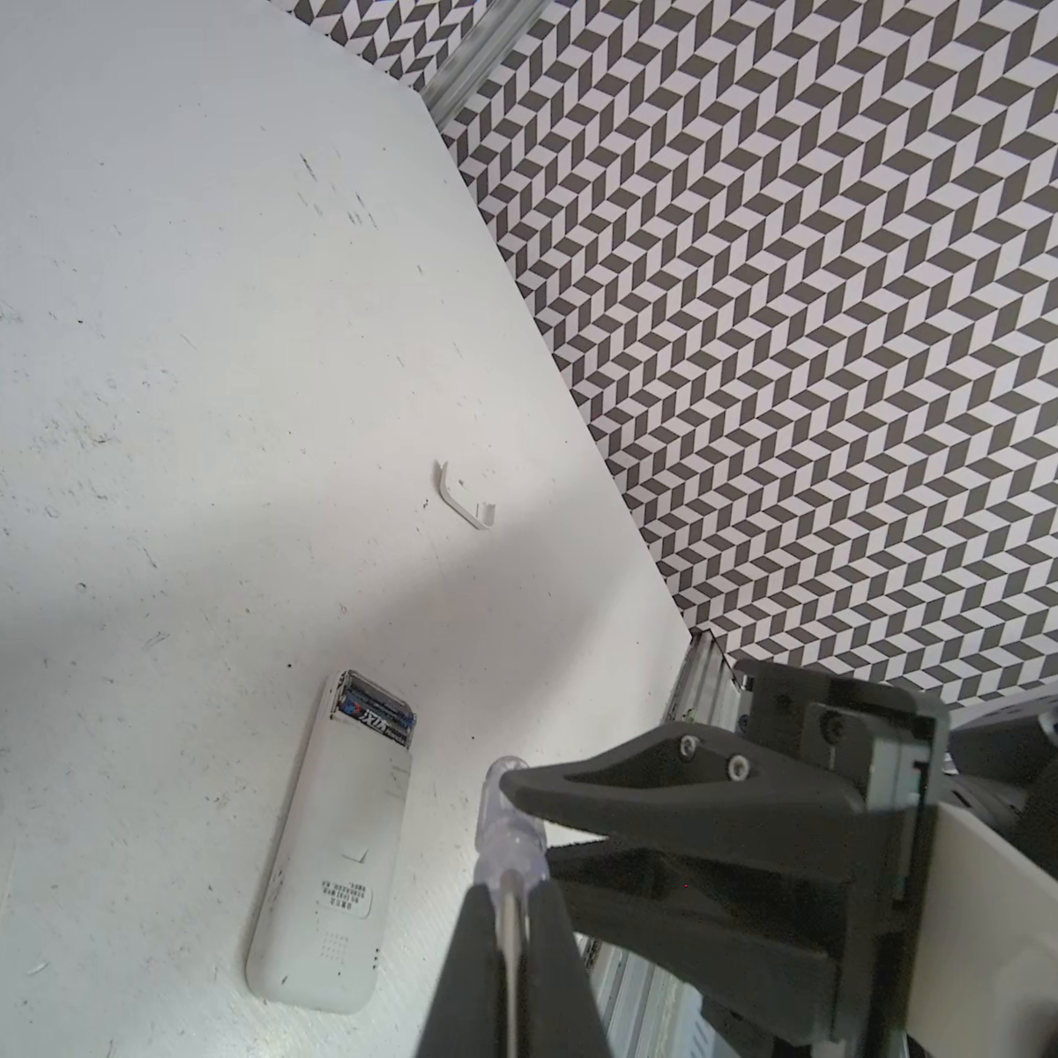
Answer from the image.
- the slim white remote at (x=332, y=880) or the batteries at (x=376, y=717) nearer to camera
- That's the slim white remote.
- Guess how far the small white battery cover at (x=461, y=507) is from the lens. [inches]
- Looks like 17.6 inches.
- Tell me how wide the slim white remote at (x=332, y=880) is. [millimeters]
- Probably around 55 millimeters.
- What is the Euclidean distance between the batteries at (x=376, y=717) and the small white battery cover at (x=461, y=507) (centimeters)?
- Close to 18.9 centimeters.
